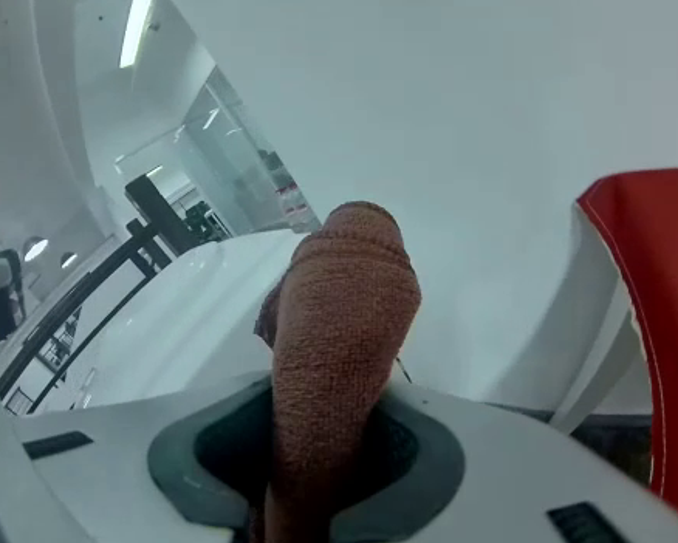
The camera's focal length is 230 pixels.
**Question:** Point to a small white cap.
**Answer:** Not visible

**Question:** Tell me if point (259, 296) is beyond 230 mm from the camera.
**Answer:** No

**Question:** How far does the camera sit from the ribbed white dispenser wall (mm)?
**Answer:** No ribbed white dispenser wall in view

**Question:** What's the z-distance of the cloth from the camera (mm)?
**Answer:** 72

